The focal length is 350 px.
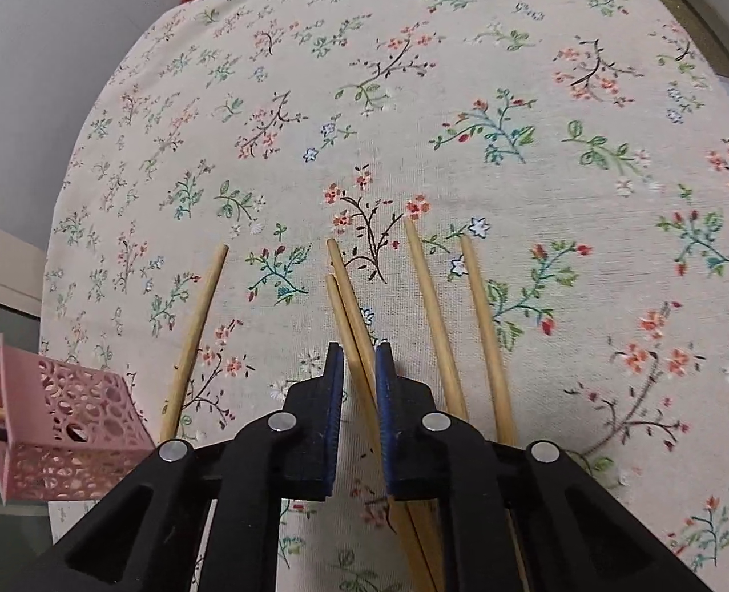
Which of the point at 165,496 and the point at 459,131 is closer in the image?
the point at 165,496

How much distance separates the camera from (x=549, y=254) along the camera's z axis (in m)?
0.123

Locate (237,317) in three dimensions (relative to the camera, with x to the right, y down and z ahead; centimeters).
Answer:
(-6.5, 1.2, 17.3)

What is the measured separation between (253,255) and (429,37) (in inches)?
6.61

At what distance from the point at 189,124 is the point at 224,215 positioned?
11.8cm

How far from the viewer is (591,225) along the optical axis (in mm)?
118

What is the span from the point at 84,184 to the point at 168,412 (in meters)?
0.297

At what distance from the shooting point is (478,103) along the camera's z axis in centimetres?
14.9

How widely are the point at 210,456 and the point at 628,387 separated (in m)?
0.135

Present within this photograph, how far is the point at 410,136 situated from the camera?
159mm

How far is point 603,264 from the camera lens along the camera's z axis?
0.113m

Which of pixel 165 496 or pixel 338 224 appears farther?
pixel 338 224

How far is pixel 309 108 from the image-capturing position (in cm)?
19.0

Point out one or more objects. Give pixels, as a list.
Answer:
- basket (64, 437)

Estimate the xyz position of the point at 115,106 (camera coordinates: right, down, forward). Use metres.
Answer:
(-0.301, -0.220, 0.297)

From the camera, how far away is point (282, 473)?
7.0 cm

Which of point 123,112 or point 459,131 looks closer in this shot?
point 459,131

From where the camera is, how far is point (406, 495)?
0.234 ft
